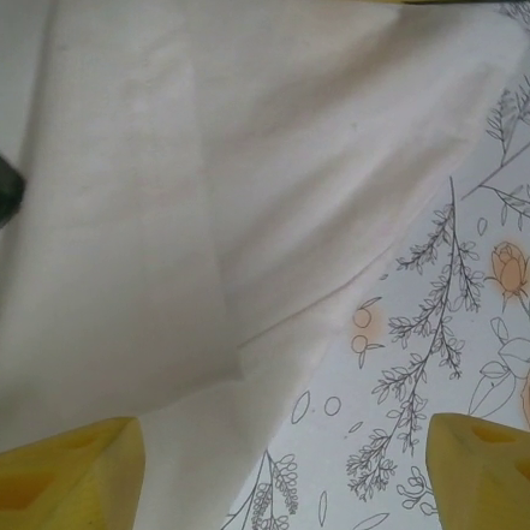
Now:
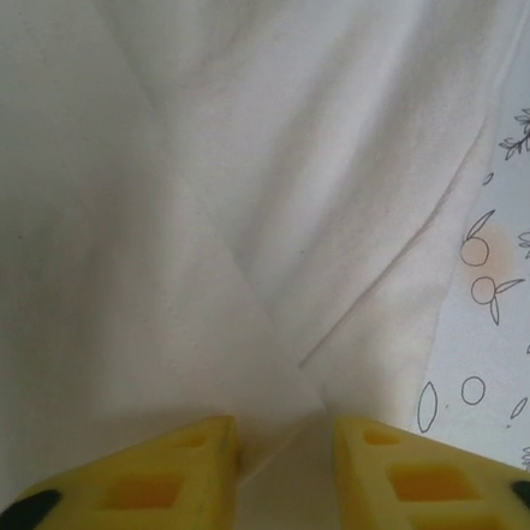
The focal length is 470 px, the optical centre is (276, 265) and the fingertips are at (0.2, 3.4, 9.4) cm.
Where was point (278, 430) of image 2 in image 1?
[206, 375]
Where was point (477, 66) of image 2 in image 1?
[399, 209]
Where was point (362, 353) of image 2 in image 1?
[277, 353]
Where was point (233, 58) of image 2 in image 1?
[266, 140]
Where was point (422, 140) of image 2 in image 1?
[358, 237]
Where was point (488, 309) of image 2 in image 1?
[358, 357]
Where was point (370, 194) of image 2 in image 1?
[318, 255]
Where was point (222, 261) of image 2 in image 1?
[210, 259]
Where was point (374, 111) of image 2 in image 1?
[337, 207]
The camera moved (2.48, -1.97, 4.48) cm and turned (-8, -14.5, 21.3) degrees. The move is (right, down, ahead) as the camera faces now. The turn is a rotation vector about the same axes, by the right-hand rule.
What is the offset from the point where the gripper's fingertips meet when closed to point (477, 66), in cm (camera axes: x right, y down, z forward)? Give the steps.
Same point in image 1: (399, 209)
Lens distortion: small, but the point shifts too little to triangulate reliably
Estimated depth ≈ 10.6 cm
Right of the camera = (x - centre x) * depth / focal length = (477 - 276) * 10.6 / 470 = 4.5 cm
Down from the camera = (y - centre y) * depth / focal length = (66 - 265) * 10.6 / 470 = -4.5 cm
From the fingertips = (right, down, depth) - fingertips = (4.5, -4.5, 10.6) - (0.2, 3.4, 9.4) = (4.3, -7.9, 1.2) cm
Between the fingers? no
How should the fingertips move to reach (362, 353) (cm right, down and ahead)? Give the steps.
Same point in image 1: (277, 353)
Lens distortion: small
Corrected for the turn = (277, 353) rotated by (8, 14.5, -21.3) degrees = (416, 261)
Disparity in y = 261 - 353 = -92 px
Pixels from centre = 261 - 265 = -4 px
Depth = (focal length * move down - pixels from centre * move ahead) / disparity = (470 * (-1.97) - (-4) * 4.48) / (-92) = (-925.9 - (-17.92)) / (-92) = -907.98 / (-92) = 9.9 cm
Right of the camera = (x - centre x) * depth / focal length = (362 - 276) * 9.9 / 470 = 1.8 cm
Down from the camera = (y - centre y) * depth / focal length = (353 - 265) * 9.9 / 470 = 1.9 cm
From the fingertips = (right, down, depth) - fingertips = (1.8, 1.9, 9.9) - (0.2, 3.4, 9.4) = (1.6, -1.5, 0.5) cm
Between the fingers? maybe
